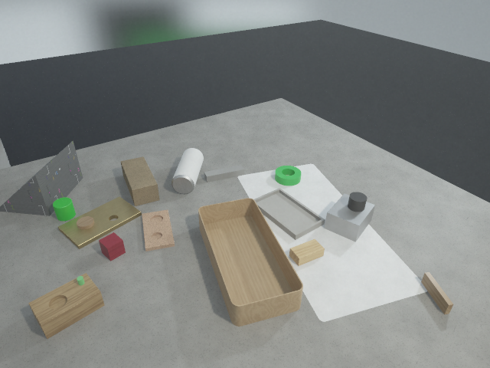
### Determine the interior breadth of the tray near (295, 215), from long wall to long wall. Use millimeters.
About 73 millimetres.

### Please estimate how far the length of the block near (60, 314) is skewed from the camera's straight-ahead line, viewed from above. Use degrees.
About 47°.

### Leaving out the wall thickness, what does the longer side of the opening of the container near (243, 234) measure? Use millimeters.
About 252 millimetres.

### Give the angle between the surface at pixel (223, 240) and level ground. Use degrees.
About 0°.

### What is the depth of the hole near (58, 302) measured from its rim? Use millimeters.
About 7 millimetres.

